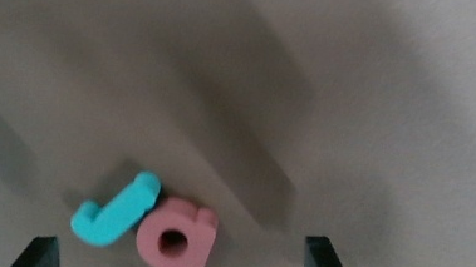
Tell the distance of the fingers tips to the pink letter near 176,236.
0.6 cm
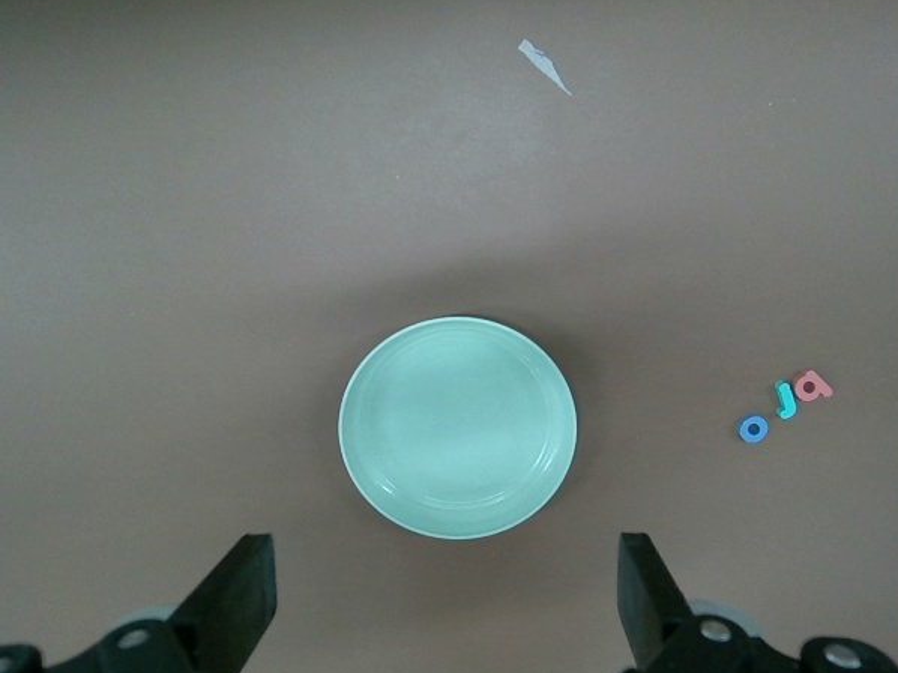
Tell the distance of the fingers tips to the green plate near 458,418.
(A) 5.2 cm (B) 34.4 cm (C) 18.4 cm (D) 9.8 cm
B
